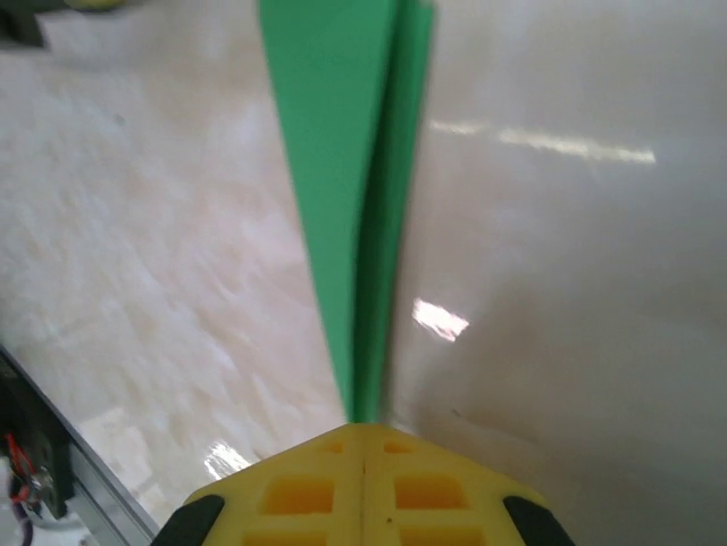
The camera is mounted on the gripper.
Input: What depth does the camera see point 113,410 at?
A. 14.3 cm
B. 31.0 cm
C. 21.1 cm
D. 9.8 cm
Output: C.
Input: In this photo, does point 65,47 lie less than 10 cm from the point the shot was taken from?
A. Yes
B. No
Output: B.
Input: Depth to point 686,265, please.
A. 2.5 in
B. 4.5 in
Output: A.
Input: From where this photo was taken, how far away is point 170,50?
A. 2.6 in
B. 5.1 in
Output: B.
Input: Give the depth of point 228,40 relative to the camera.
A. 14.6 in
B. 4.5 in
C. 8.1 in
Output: B.
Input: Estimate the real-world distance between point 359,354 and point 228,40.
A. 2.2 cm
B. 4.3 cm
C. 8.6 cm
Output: C.
